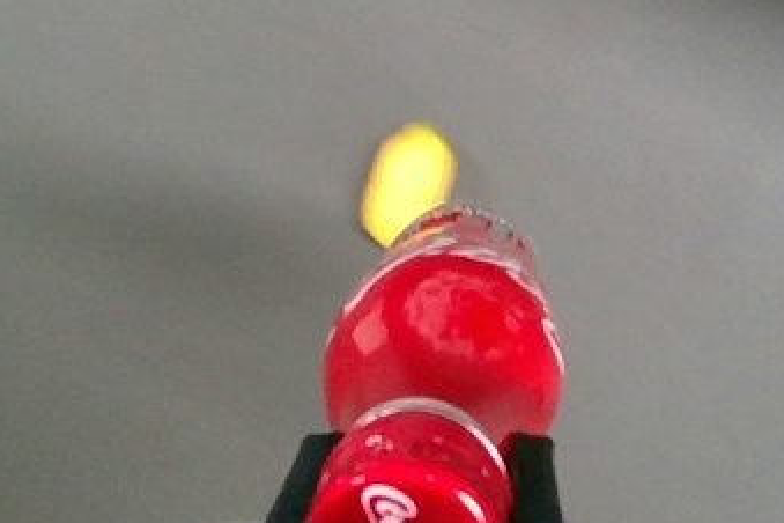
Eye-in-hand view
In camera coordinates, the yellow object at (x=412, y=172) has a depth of 23.3 inches.
